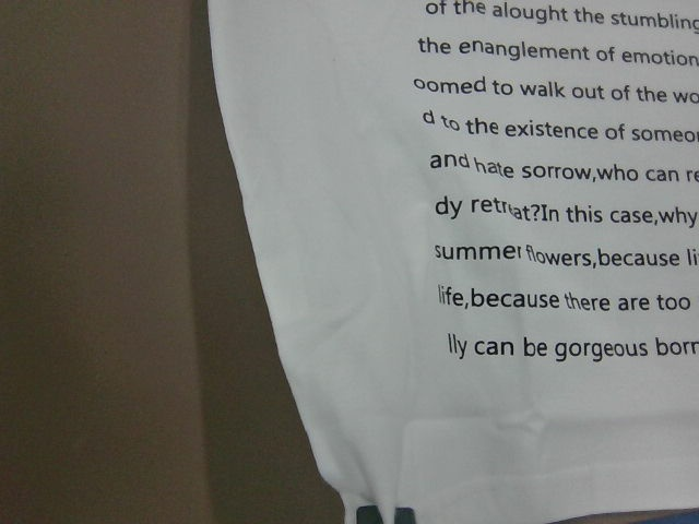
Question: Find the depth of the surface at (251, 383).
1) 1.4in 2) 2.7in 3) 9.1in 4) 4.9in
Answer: 3

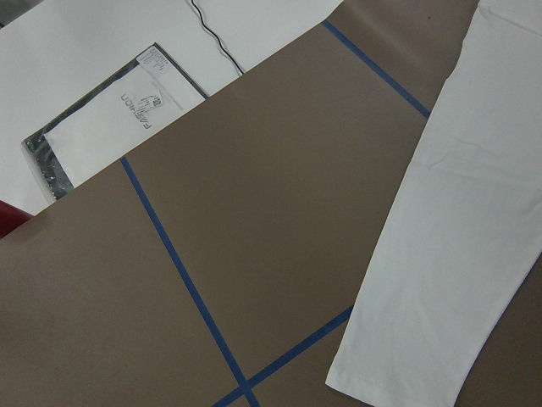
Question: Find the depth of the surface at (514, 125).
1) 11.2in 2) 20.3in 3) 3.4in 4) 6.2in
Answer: 2

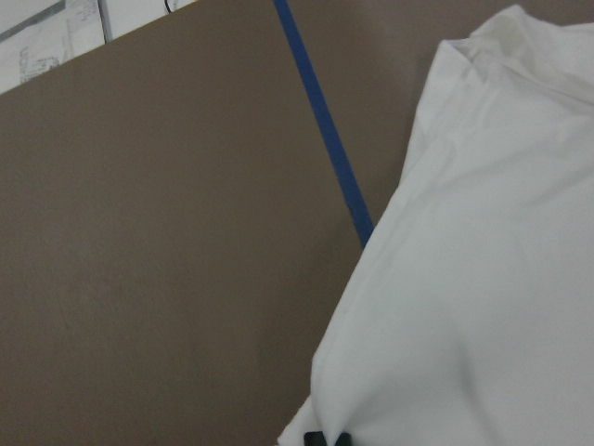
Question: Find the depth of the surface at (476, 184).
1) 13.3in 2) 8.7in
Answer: 2

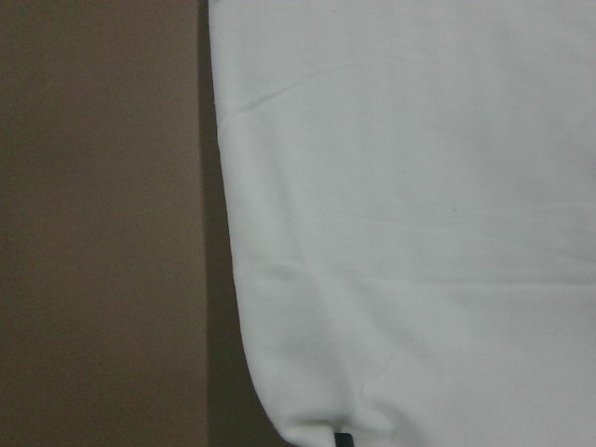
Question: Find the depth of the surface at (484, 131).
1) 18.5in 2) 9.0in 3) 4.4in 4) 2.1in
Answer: 2

